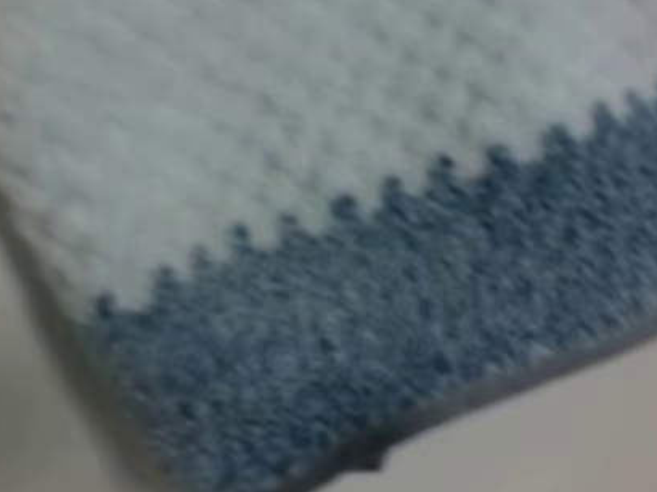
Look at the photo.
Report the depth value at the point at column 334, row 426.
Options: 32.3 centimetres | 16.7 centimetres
16.7 centimetres
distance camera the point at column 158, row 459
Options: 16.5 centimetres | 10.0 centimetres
16.5 centimetres
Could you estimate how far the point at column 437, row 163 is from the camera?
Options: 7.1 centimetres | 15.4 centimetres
15.4 centimetres
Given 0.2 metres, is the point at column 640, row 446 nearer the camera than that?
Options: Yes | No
No
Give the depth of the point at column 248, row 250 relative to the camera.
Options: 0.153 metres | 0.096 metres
0.153 metres
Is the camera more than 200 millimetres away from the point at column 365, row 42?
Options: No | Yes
No
